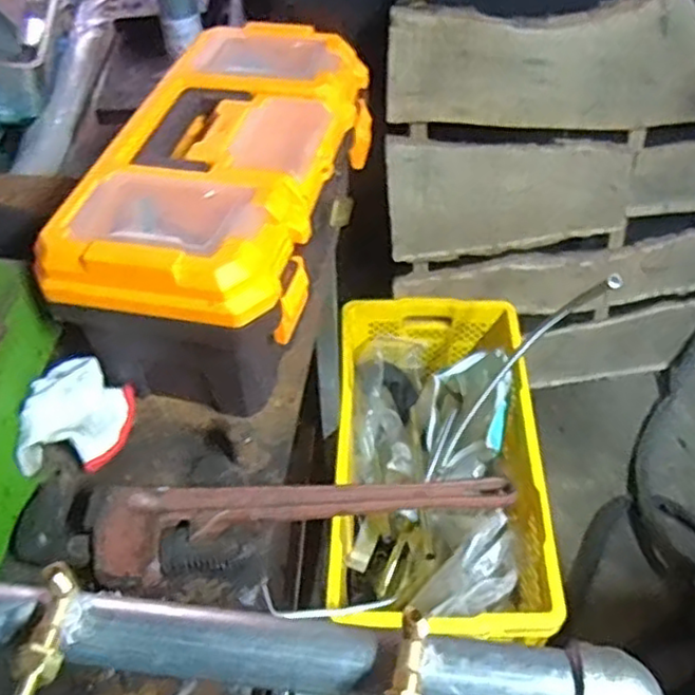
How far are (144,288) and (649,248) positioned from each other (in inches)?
44.60

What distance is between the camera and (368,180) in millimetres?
1257

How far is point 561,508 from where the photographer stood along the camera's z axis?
143.6 cm

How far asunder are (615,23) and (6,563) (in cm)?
109.2

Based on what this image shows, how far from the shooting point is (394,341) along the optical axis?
4.639ft

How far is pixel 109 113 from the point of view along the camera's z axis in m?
1.268

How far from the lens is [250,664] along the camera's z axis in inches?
12.51

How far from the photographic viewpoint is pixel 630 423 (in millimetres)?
1578

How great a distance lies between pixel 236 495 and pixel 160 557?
78mm

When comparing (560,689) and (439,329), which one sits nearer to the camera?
(560,689)

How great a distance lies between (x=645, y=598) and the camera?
1301mm

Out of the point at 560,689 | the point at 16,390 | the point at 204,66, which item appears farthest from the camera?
the point at 204,66

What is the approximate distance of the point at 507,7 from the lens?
1.155m

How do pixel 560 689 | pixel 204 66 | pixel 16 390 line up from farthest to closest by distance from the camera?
pixel 204 66
pixel 16 390
pixel 560 689

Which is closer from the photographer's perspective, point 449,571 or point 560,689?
point 560,689

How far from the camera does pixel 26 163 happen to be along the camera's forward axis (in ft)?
4.412

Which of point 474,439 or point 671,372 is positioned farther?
point 671,372

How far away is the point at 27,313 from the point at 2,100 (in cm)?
104.1

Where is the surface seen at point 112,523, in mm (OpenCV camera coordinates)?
(-192, 144, 588)

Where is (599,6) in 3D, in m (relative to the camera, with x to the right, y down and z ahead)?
(0.382, -0.516, 1.090)

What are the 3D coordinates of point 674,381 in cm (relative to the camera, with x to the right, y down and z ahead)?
(72.5, 7.6, 159.6)

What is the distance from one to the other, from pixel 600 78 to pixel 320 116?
68.1 cm

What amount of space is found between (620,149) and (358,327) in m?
0.563
